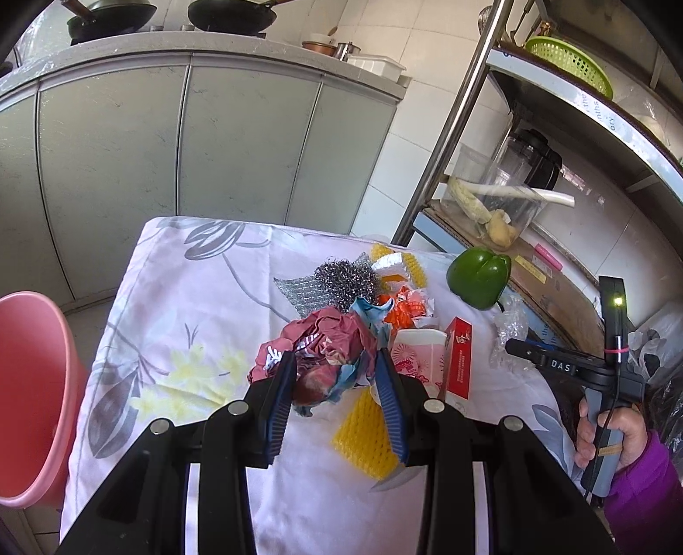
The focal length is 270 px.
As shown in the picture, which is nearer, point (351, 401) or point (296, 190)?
point (351, 401)

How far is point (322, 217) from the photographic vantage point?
1.085 m

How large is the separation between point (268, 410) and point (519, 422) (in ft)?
0.271

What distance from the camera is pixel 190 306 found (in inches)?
8.85

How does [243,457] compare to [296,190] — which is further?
[296,190]

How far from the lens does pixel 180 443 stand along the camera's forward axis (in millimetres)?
61

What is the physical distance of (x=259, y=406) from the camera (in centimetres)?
7.9

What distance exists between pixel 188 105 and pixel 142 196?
10.37 inches

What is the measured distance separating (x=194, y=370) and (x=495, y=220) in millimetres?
595

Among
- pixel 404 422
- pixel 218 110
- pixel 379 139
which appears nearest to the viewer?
pixel 404 422

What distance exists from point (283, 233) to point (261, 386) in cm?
26.5

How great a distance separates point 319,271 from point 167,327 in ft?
0.509

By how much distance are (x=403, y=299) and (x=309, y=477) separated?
0.183m

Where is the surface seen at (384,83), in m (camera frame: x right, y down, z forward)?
(0.153, -0.693, 0.768)

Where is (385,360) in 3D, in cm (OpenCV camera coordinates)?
(1.9, 3.5, 11.1)

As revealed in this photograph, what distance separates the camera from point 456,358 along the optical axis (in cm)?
22.7

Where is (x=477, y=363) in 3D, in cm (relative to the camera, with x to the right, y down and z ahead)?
(16.8, 10.3, 28.7)

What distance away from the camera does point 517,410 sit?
24.2 cm

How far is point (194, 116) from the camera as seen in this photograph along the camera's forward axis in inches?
20.04

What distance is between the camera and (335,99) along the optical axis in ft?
2.396

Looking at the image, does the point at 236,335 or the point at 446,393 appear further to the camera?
the point at 236,335

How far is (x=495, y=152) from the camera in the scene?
2.082 ft

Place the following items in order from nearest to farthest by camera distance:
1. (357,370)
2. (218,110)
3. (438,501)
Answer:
(438,501) < (357,370) < (218,110)
